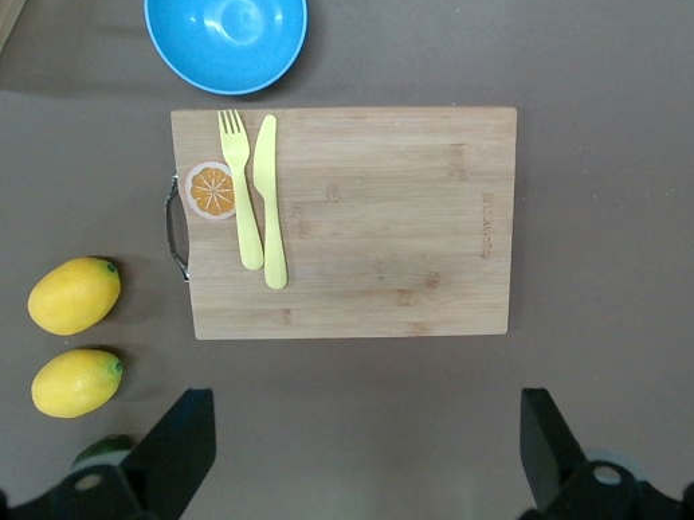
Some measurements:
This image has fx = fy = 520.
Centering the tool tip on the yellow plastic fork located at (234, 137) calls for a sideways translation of 5.8 in left.
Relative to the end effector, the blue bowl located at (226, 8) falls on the left.
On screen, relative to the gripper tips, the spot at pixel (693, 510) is lower.
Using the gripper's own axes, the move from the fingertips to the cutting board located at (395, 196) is 0.1 in right, 1.5 in up and 13.8 in forward.
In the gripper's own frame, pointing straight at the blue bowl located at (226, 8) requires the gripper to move up.
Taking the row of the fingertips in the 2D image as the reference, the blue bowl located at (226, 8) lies above it.
